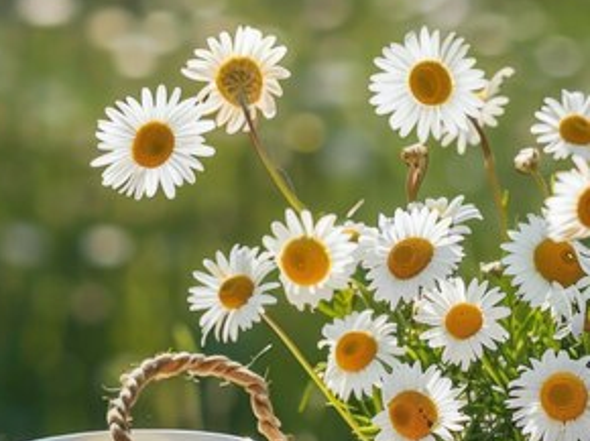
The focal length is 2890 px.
Depth of the braided twine handle at 265,427 from the viewer in metres? Answer in JSON.
Answer:
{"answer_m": 1.004}
Depth of the daisy flower at 151,143 from the viewer in metres? Answer in JSON.
Answer:
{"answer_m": 0.978}
Now find how far the braided twine handle at 265,427 is from the daisy flower at 151,143. Answer in metres. Answer in JSON.
Answer:
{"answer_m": 0.108}
Measure how far the spot at 515,356 and the spot at 586,307 are from each other. Answer in metres. Answer in JSON.
Answer:
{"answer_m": 0.037}
Along the viewing direction, how far away is the spot at 491,379 in metres? Answer in JSON.
Answer:
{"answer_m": 0.980}
